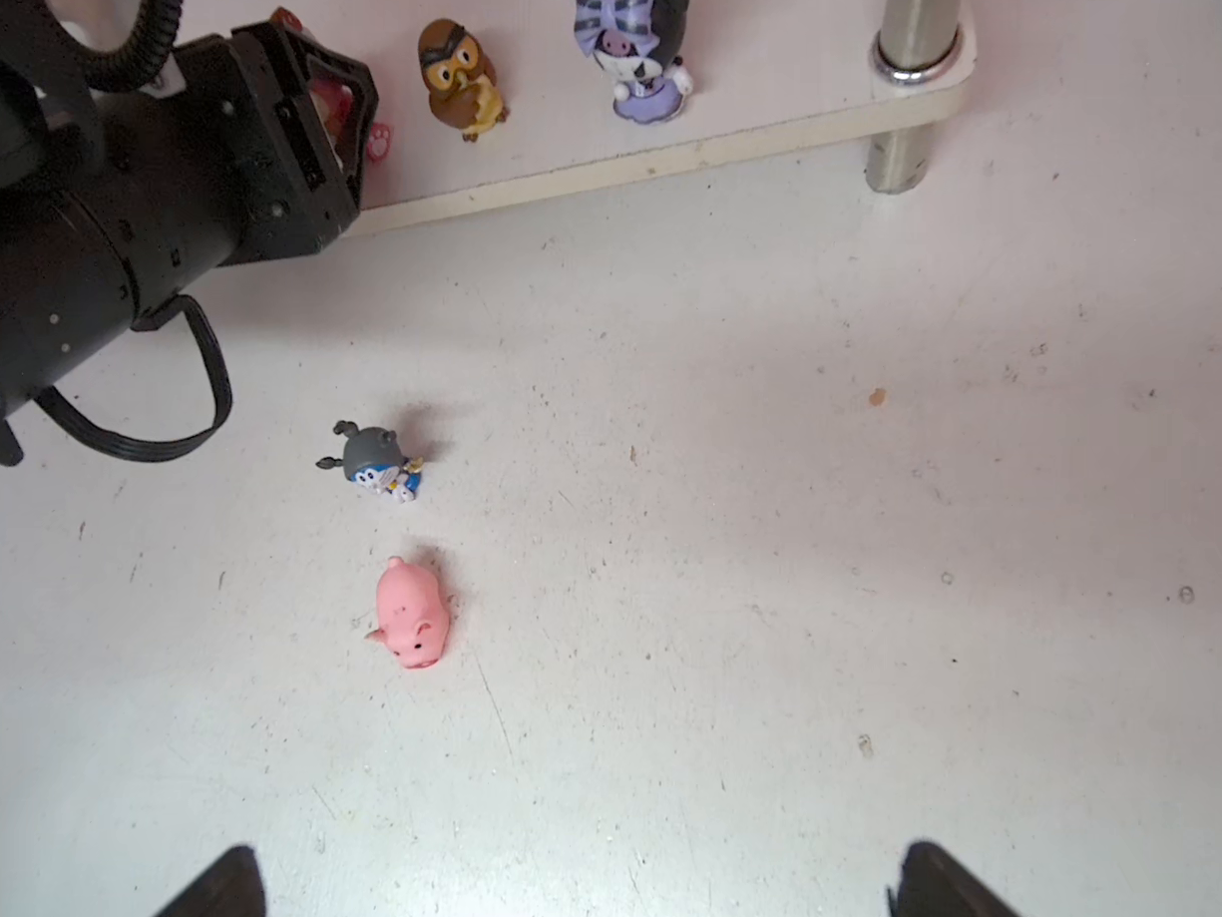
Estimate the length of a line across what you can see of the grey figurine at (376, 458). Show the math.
Physical size: about 4.5 cm
Opposite edges: (344, 444), (420, 478)
Apparent size = sqrt((420 - 344)^2 + (478 - 444)^2) = 83 px
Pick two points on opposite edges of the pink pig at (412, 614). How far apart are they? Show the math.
Physical size: about 3.5 cm
Opposite edges: (376, 606), (448, 622)
Apparent size = sqrt((448 - 376)^2 + (622 - 606)^2) = 74 px
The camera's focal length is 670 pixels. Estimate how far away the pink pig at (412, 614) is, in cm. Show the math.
Depth = focal length * physical size / apparent size = 670 * 3.5 / 74 = 31.7 cm
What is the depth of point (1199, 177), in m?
0.278
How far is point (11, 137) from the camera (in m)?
0.160
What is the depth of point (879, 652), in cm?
27.7
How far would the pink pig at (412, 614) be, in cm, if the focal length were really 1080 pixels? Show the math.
Depth = focal length * physical size / apparent size = 1080 * 3.5 / 74 = 51.1 cm
